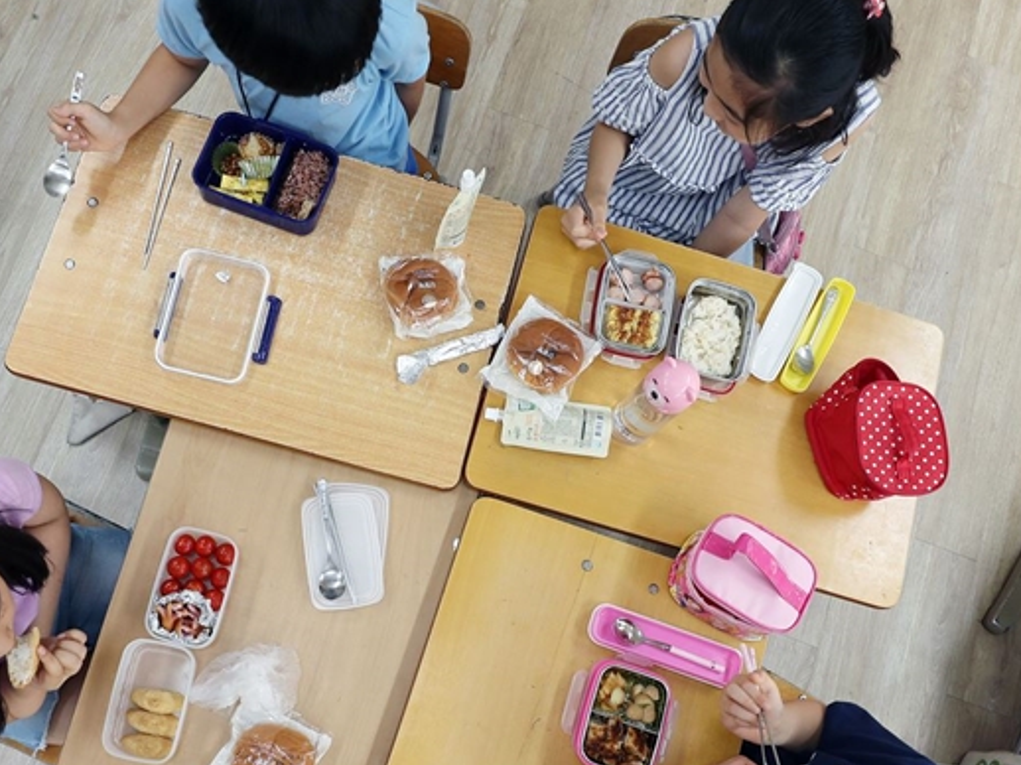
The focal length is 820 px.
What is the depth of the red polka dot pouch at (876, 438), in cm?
134.3
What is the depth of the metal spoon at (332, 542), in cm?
136.9
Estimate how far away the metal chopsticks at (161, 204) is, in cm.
143.6
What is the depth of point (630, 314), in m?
1.44
